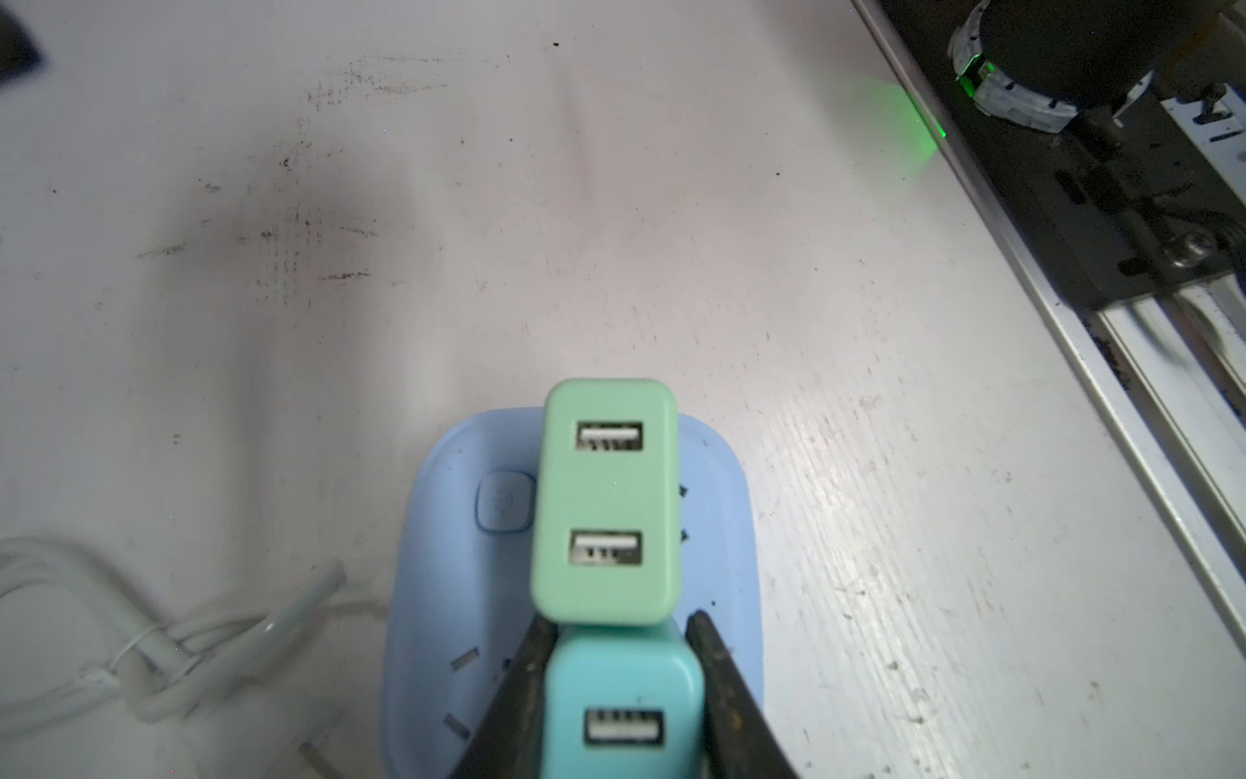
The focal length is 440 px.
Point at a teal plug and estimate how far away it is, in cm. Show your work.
Position in the image: (625, 680)
Edge pixels: (545, 699), (703, 699)
Apparent span = 703 - 545 = 158 px
Physical span: about 2.5 cm
Depth = focal length * physical span / apparent span = 440 * 2.5 / 158 = 7.0 cm
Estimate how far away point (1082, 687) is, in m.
0.13
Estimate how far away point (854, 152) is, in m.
0.19
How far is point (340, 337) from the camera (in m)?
0.17
